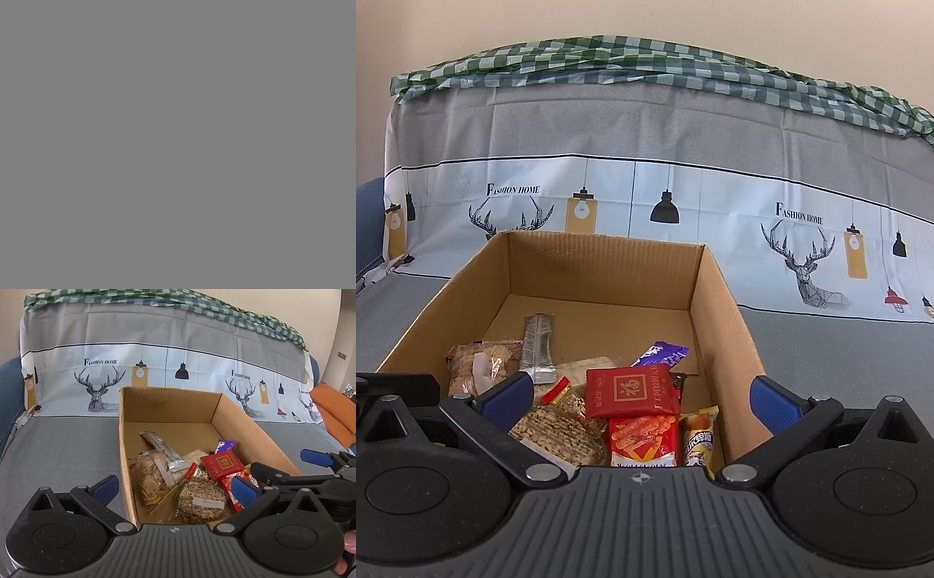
Input: What's the camera depth reading for the snacks located at (180, 472)? (in m)
Output: 0.312 metres
Input: What distance is the surface at (219, 330) from the camera at? (in m)
Output: 0.658 metres
Input: Find the depth of the surface at (259, 384). (in m)
Output: 0.799 metres
Input: As seen in the photo, which lies farther from the camera: the cardboard box located at (245, 419) or the surface at (200, 399)?
Output: the surface at (200, 399)
Input: Need the closer of the surface at (149, 418) and the surface at (226, 360) to the camera.
Output: the surface at (149, 418)
Input: depth of the surface at (187, 473)
(in m)
Output: 0.317 metres
